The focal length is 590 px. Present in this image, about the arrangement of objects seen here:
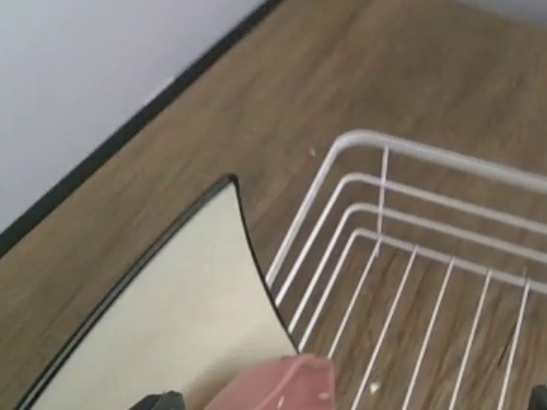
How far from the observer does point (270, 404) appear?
0.270 m

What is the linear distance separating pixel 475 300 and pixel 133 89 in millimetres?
408

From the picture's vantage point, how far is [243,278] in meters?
0.289

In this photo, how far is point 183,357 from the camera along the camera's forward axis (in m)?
0.259

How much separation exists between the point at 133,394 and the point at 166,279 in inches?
1.86

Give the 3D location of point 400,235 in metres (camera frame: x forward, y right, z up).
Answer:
(0.498, 0.109, -0.027)

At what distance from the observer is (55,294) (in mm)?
500

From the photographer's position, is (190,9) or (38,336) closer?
(38,336)

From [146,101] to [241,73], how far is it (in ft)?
0.351

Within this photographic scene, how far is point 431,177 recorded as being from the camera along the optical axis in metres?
0.534

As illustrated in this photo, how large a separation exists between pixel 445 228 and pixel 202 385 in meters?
0.289

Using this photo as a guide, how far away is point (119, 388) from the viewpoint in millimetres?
230

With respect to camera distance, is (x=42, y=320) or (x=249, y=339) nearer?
(x=249, y=339)

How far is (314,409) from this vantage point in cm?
32.9

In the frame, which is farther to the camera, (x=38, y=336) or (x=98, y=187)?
(x=98, y=187)

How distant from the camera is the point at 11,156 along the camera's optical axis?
54.7 centimetres

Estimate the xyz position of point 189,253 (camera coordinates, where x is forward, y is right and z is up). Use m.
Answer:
(0.240, -0.033, -0.019)

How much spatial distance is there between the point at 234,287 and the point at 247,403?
2.36 inches

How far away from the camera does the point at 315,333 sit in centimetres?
44.9

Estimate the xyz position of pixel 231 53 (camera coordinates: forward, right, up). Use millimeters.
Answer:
(678, -46, 170)

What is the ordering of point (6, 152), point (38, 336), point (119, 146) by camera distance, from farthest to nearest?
point (119, 146), point (6, 152), point (38, 336)

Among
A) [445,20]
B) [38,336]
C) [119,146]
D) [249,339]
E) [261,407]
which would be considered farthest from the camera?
[445,20]

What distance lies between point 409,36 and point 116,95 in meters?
0.326
